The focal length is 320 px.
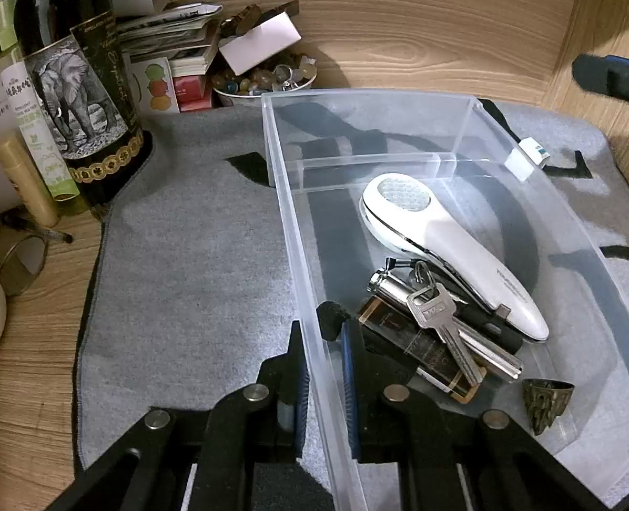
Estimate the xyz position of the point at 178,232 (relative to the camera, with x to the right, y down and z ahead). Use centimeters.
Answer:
(-9.6, -1.6, 21.5)

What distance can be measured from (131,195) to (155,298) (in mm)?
84

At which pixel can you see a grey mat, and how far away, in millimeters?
[201, 246], 209 millimeters

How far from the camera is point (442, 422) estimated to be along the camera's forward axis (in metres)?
0.065

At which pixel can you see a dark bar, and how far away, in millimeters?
[412,351], 155 millimeters

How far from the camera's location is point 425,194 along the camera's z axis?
0.619 ft

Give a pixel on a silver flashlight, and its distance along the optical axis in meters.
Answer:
(392,288), 0.173 meters

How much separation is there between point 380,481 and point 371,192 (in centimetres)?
16.2

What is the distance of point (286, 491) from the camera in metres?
0.124

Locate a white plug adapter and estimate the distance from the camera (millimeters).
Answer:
[534,151], 240 millimeters

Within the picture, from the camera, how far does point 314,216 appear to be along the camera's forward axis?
0.742ft

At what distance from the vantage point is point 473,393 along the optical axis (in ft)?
0.461

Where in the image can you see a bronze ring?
(546,401)

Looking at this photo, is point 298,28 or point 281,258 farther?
point 298,28

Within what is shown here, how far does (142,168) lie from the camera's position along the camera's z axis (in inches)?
8.42

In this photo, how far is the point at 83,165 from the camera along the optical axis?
180 mm

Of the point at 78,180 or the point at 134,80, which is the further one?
the point at 134,80

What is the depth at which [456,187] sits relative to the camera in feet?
0.825

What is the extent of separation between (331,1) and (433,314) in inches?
13.40

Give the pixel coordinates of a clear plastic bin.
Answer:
(459, 117)

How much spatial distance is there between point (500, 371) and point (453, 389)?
0.032 meters

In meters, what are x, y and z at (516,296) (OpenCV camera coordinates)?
(0.117, 0.025, 0.161)
